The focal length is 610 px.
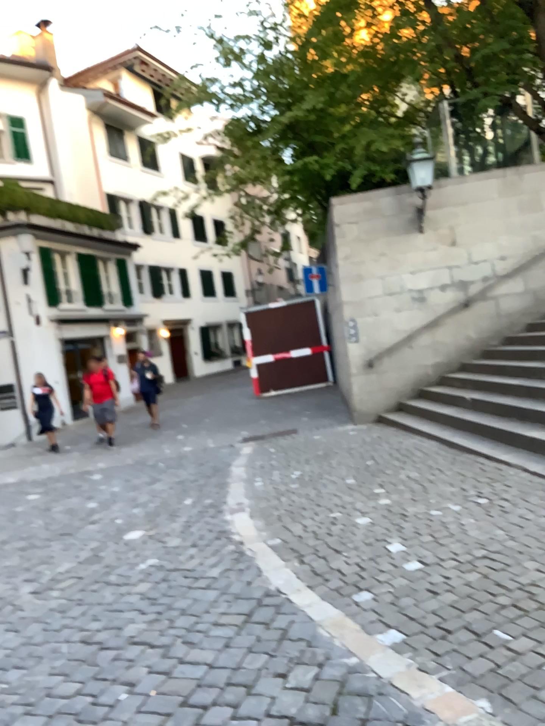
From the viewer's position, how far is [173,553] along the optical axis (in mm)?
4508

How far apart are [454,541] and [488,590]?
711 millimetres

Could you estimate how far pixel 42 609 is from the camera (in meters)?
3.74

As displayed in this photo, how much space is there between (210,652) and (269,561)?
1.17 meters

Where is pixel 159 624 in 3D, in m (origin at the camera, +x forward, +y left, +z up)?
(3.31, 0.61, -1.46)

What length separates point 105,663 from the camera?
2.96m

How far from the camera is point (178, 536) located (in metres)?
4.90

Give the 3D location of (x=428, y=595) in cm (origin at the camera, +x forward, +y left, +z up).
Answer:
(315, -81, -124)

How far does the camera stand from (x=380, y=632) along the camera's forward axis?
286 cm

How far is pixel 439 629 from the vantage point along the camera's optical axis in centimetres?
279

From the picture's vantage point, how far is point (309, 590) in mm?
3482

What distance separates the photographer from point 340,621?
3.04 m

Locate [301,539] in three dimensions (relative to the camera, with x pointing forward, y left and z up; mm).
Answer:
(4383, -213, -1318)

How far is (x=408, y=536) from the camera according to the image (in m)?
4.03
